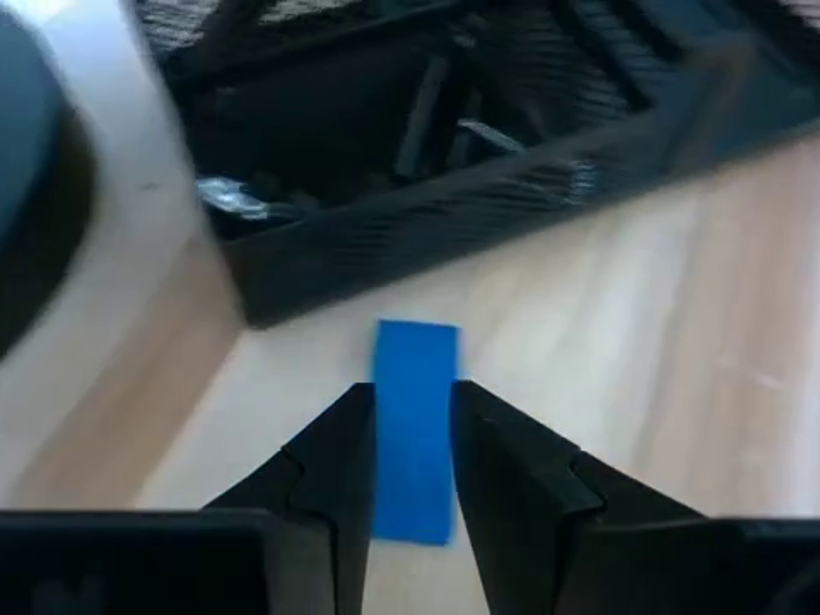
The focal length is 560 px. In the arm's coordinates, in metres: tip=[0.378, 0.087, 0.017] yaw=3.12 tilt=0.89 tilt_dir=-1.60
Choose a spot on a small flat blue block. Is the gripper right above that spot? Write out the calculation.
Small flat blue block: at (415, 426)
Spot straight below the gripper: (410, 436)
Error right in the image ≈ 0.002 m
Error up in the image ≈ 0.003 m
Image right, in the arm's axes = (cos(yaw), sin(yaw)) = (cos(3.12), sin(3.12)) = (-1.000, 0.022)
Image up, in the arm's axes = (-sin(yaw), cos(yaw)) = (-0.022, -1.000)
Move = error right × image right + error up × image up = 0.002 × (-1.000, 0.022) + 0.003 × (-0.022, -1.000) = (-0.002, -0.003) m
New position = tip + move = (0.378, 0.087) + (-0.002, -0.003) = (0.376, 0.084) m
Length of the move = √((-0.002)² + (-0.003)²) = 0.004 m
Lined up (within 0.02 m)? 0.004 < 0.02, so yes
